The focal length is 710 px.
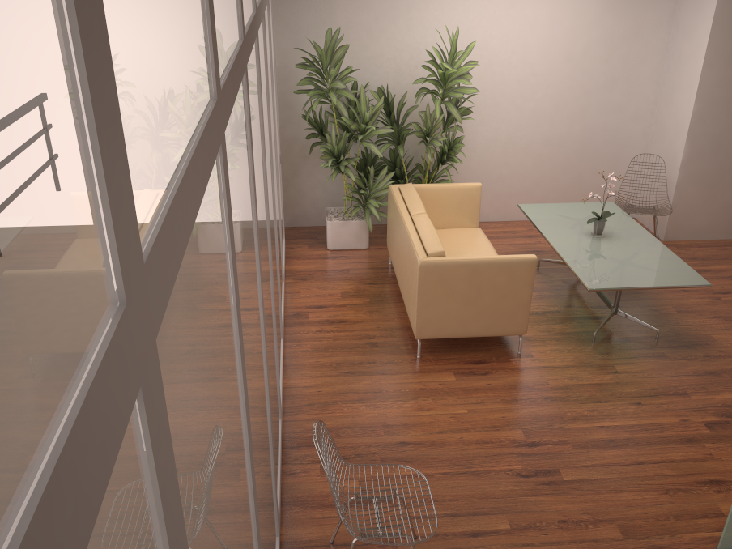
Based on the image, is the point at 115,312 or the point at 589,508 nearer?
the point at 115,312

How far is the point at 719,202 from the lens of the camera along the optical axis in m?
7.45

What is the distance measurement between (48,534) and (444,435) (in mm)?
4210

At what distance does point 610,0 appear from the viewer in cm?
723

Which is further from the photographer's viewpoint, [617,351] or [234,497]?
[617,351]

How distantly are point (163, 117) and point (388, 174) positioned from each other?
6.05 metres

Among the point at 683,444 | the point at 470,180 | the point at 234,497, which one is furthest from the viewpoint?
the point at 470,180

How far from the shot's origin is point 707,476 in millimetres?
4188

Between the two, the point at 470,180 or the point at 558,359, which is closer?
the point at 558,359

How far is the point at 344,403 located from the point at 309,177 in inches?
136

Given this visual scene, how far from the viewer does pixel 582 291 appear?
6.47 meters

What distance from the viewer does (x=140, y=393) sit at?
763mm

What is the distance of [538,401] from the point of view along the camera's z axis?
488 centimetres

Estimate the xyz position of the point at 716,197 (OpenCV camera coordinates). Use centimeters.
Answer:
(358, -78, 743)

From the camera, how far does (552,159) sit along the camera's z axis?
7849 millimetres

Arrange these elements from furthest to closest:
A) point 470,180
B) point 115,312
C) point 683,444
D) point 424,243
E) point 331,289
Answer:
point 470,180
point 331,289
point 424,243
point 683,444
point 115,312

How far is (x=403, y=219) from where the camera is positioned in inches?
230

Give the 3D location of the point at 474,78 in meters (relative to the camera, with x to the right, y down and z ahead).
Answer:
(1.10, -1.97, 7.42)

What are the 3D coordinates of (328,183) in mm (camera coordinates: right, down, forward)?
(-402, -967, 7726)

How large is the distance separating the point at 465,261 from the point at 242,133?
2.93 m

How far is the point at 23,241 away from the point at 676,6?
8021mm

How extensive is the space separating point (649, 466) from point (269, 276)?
2548mm

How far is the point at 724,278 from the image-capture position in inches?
266
